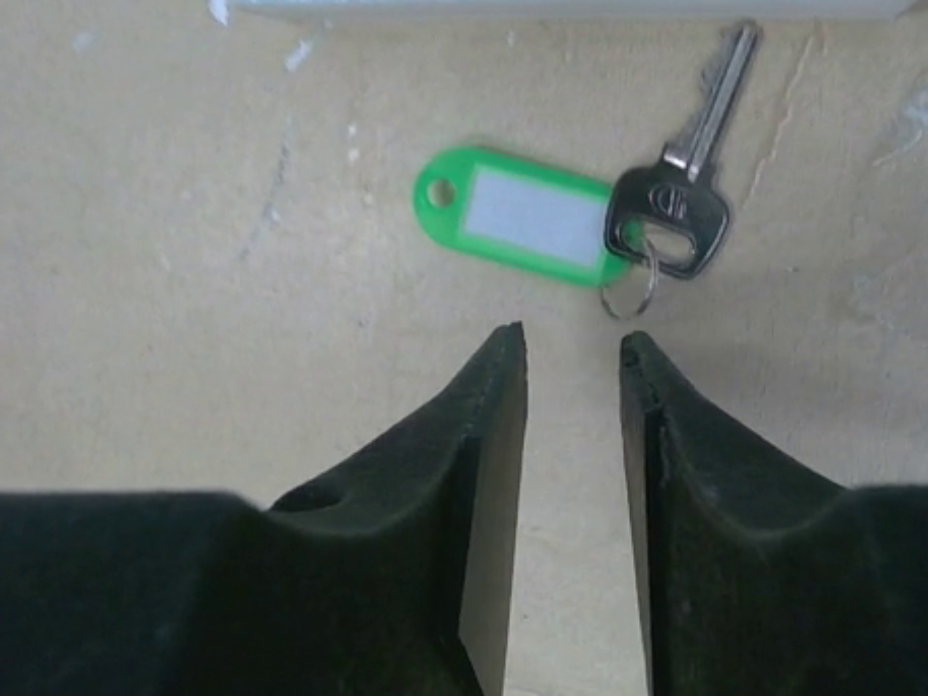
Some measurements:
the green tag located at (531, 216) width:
0.02 metres
